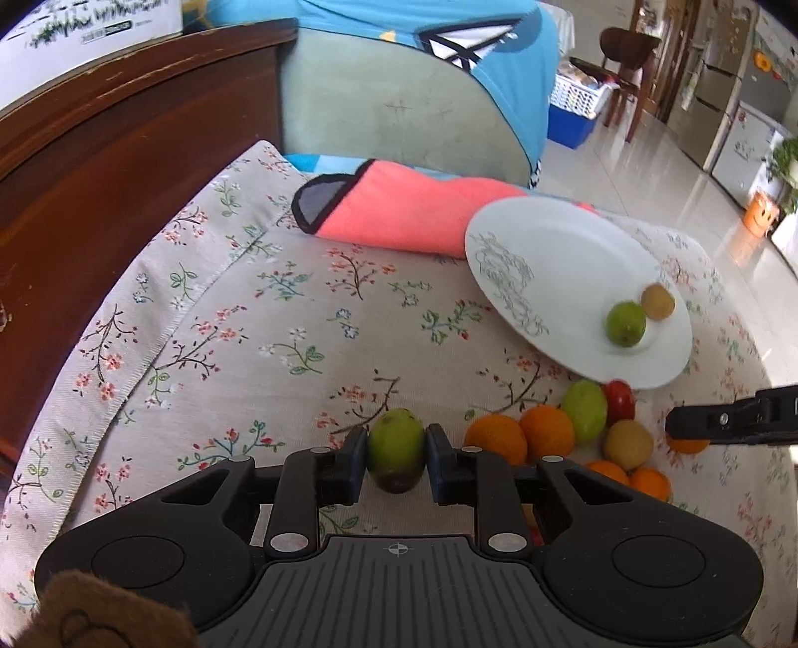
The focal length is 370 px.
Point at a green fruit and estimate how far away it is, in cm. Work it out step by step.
Pixel: (394, 462)
Opposite edges: (396, 408), (396, 493)
Size in pixels = 493 - 408 = 85 px
Real size ~ 3.2 cm
Distance = focal length * real size / size in pixels = 370 * 3.2 / 85 = 13.9 cm
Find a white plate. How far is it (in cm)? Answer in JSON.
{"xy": [552, 266], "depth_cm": 27.4}
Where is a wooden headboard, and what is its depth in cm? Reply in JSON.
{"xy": [131, 147], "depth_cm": 17.7}
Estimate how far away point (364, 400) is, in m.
0.20
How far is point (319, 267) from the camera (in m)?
0.26
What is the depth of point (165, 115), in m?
0.20
